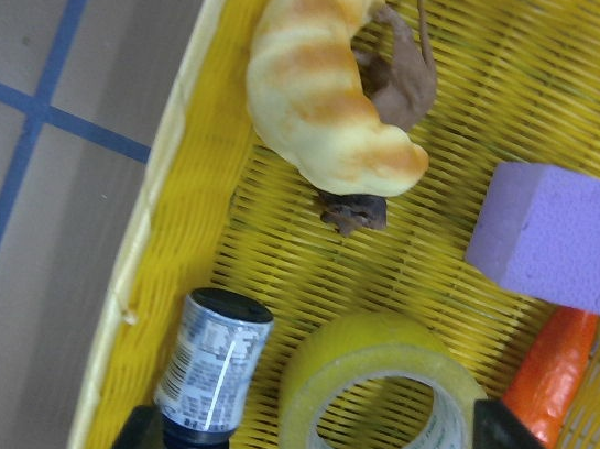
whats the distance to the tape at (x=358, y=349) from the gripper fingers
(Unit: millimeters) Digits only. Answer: 96
